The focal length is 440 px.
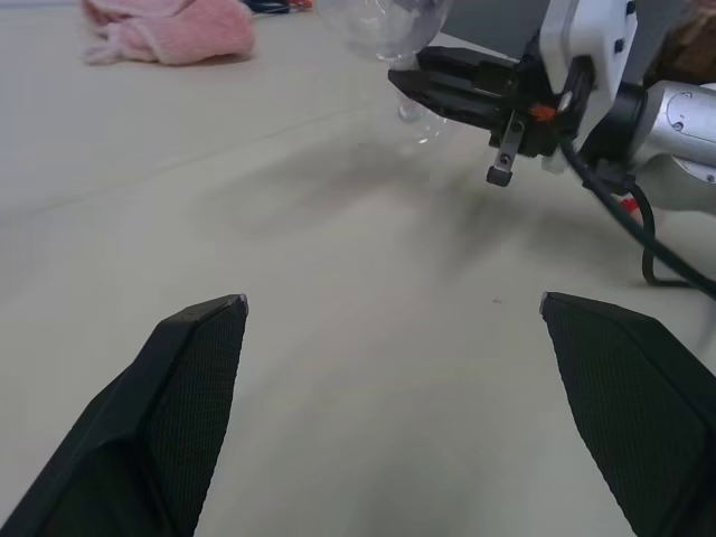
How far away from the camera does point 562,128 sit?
0.206m

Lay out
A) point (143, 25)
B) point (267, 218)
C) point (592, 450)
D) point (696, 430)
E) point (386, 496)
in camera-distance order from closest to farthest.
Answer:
point (696, 430), point (592, 450), point (386, 496), point (267, 218), point (143, 25)

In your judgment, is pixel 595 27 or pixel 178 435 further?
pixel 595 27

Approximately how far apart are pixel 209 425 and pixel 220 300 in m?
0.029

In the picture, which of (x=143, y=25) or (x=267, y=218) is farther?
(x=143, y=25)

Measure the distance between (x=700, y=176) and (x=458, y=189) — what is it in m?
0.143

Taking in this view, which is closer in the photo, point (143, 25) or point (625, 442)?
point (625, 442)

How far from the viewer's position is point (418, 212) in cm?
29.4

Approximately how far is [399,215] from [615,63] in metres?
0.140

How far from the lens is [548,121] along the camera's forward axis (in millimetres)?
228

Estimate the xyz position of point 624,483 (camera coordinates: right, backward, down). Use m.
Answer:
(0.044, -0.073, 0.035)

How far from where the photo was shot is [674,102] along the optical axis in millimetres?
242

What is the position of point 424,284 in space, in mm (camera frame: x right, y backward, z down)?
(35, -240, 7)

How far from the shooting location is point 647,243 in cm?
22.5

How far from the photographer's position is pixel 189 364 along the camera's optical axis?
2.76 inches

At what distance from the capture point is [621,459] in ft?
0.240

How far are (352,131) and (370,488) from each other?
0.290m

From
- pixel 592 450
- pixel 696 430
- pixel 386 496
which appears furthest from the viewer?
pixel 386 496

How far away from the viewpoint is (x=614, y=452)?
0.075m

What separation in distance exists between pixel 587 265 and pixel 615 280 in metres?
0.017

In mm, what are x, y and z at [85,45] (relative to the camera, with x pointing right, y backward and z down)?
(-266, -424, -220)

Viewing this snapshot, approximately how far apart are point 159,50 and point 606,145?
0.384m

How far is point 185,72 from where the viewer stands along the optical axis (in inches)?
16.34
